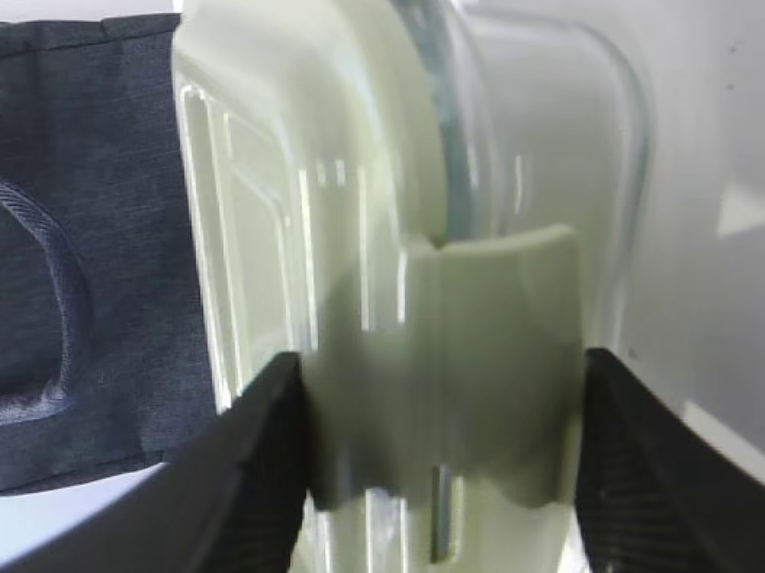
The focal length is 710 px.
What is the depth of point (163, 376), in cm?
35.6
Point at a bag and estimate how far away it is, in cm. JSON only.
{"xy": [97, 380], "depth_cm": 34.0}
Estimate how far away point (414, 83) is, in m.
0.08
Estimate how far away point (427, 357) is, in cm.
8.4
